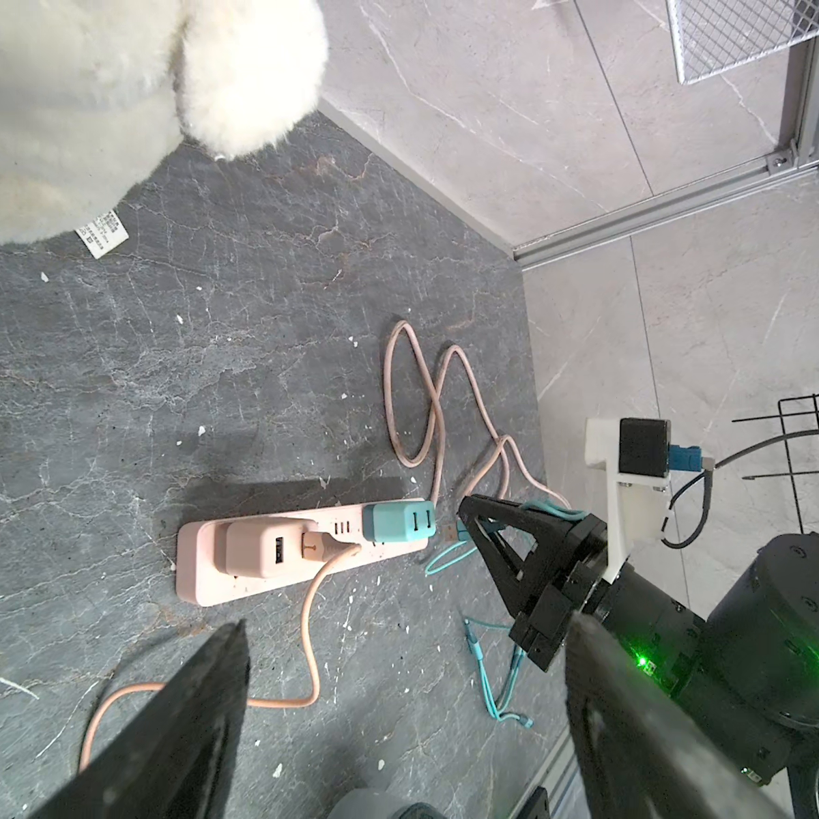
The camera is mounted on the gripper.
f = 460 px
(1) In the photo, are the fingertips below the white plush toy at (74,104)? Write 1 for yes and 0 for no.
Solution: 1
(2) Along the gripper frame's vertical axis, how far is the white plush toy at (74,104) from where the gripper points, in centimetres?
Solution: up 9.8
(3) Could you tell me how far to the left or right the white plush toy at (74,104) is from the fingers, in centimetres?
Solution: left 9.8
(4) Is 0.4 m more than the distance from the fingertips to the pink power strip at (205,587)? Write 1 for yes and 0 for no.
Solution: 1
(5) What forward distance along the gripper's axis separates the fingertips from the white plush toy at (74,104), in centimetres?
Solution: 9.3
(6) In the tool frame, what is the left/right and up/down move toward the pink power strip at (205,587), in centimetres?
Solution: left 11.3, down 12.0
